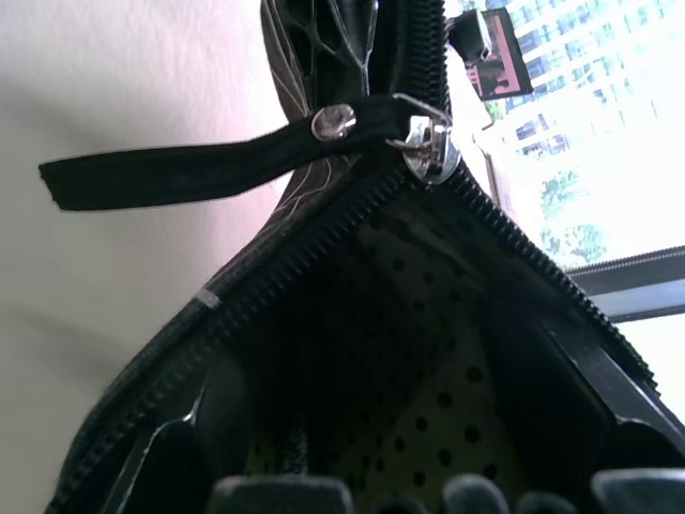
depth diff the spot at pixel (217, 20) - the silver zipper slider near (428, 138) ... 5.8 inches
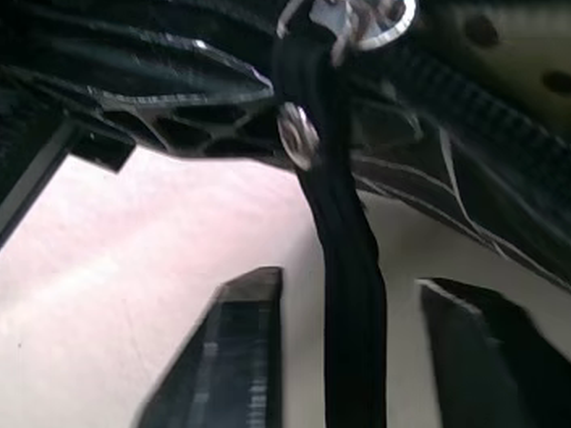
depth diff the spot at pixel (78, 252) - the black zipper pull strap near (345, 317) ... 5.1 inches
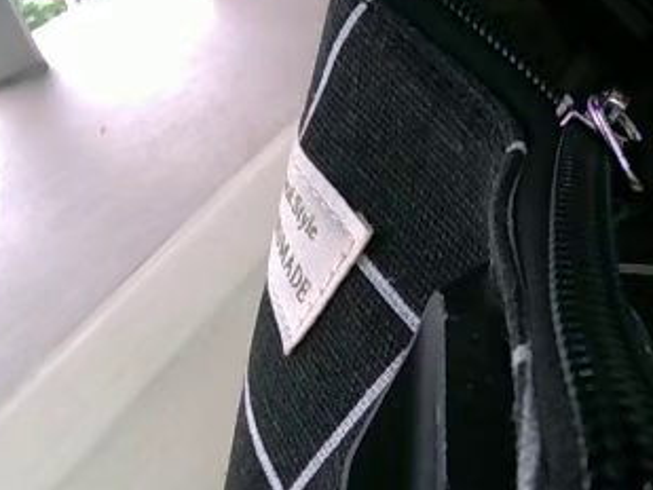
depth diff the spot at pixel (39, 355) - the white label near (318, 246) ... 6.8 inches
